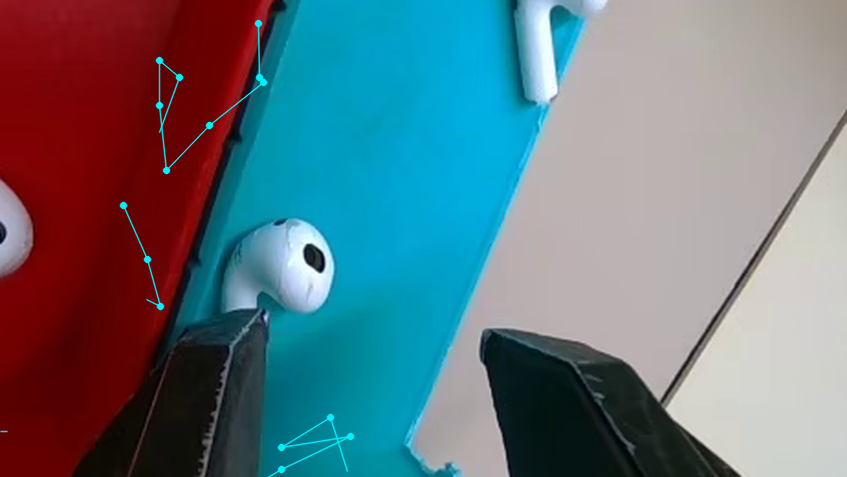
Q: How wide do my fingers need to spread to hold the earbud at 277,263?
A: Probably around 0.7 inches.
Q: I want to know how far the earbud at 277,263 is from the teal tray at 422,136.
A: About 1.6 inches, straight-line.
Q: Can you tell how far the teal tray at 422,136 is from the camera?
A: I'd say 5.1 inches.
